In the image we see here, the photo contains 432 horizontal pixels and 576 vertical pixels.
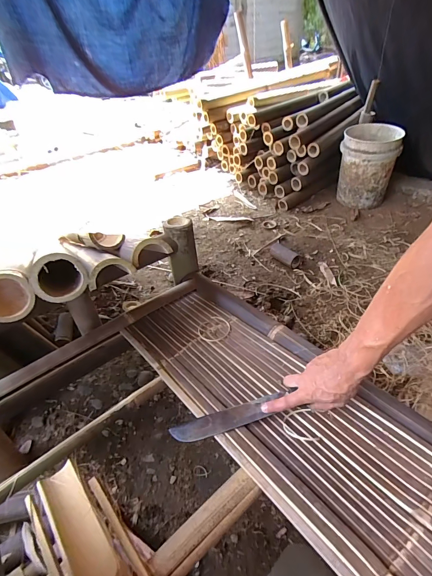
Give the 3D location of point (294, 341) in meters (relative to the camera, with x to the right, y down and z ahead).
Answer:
(0.168, 0.115, 0.675)

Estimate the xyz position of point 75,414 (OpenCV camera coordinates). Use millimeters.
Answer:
(-423, 380, 964)

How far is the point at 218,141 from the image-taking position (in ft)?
7.13

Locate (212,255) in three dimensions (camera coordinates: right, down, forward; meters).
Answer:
(-0.015, -0.161, 1.607)

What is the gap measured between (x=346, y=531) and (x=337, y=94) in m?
2.26

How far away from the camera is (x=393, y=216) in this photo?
173.5 cm

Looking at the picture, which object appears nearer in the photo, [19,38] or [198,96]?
[19,38]

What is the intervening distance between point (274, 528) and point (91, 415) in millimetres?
590

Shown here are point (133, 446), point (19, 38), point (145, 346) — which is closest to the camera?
point (145, 346)

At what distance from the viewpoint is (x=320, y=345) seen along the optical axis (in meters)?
1.08

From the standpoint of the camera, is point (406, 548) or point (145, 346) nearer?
point (406, 548)

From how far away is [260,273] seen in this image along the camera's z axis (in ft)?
4.76

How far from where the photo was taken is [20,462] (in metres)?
0.86

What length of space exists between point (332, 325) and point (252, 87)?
1768 mm

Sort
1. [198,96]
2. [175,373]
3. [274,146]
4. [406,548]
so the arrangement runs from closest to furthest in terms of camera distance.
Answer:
[406,548] < [175,373] < [274,146] < [198,96]

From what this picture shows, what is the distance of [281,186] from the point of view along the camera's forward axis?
73.80 inches

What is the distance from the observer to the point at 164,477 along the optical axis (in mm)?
807

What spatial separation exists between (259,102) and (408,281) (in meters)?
2.01

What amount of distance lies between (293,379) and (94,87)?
1718 mm

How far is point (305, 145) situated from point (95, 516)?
1.80 m

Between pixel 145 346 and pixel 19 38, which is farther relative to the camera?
pixel 19 38

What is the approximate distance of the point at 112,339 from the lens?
0.77 metres

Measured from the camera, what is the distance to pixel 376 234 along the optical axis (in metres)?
1.61
